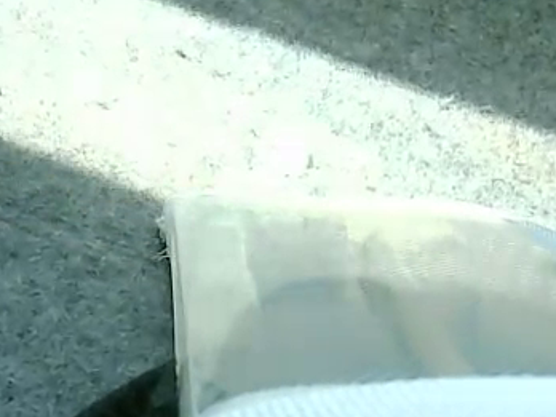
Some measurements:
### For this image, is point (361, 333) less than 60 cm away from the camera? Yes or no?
yes

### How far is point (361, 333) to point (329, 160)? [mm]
78 mm

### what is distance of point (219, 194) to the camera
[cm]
29.6 cm

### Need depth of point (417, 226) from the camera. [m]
0.297 m

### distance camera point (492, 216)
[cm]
30.8 cm

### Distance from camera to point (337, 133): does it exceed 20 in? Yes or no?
no

